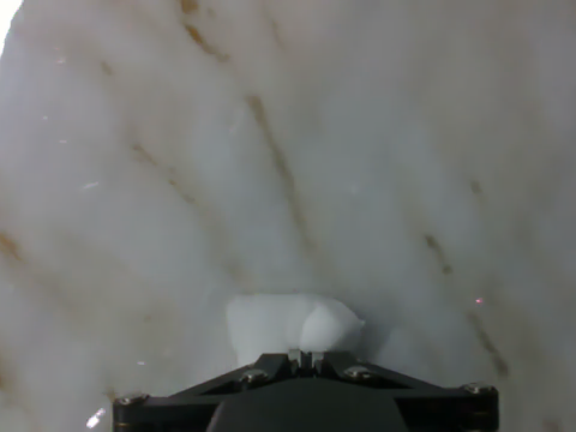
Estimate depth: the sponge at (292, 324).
24.8 cm
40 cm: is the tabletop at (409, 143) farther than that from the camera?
no
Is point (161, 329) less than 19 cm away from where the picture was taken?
no
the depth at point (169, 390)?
28.4 cm
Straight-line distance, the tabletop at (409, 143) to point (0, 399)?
24.9 cm
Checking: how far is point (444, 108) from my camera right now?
26.0 cm
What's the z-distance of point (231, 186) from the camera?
27.3 cm
